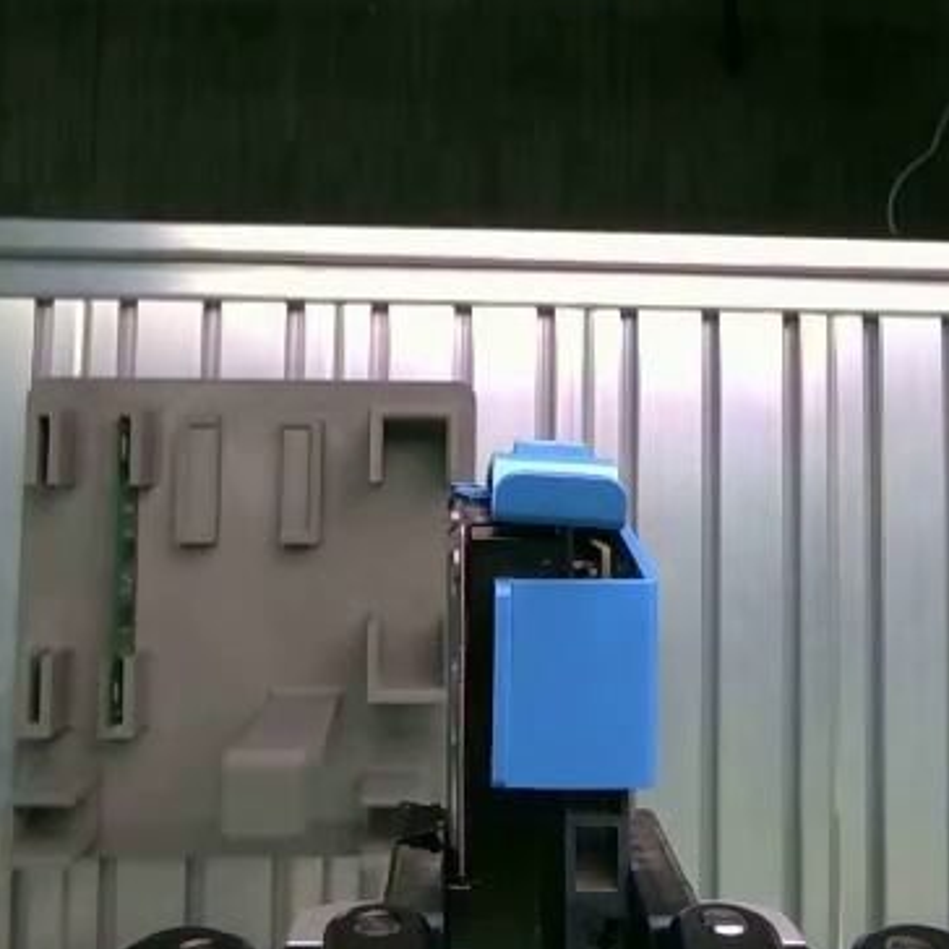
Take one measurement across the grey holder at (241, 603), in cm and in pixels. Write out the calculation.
Physical size ~ 21.5 cm
Edges: (240, 855), (245, 381)
Apparent size = sqrt((245 - 240)**2 + (855 - 381)**2) = 474 px
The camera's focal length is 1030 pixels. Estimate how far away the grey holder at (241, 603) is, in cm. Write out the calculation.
Distance = focal length * physical size / apparent size = 1030 * 21.5 / 474 = 46.7 cm
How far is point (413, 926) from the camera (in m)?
0.11
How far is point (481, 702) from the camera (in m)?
0.13
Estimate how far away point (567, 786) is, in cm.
12.1
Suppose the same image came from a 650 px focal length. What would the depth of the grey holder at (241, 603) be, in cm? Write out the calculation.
Distance = focal length * physical size / apparent size = 650 * 21.5 / 474 = 29.5 cm
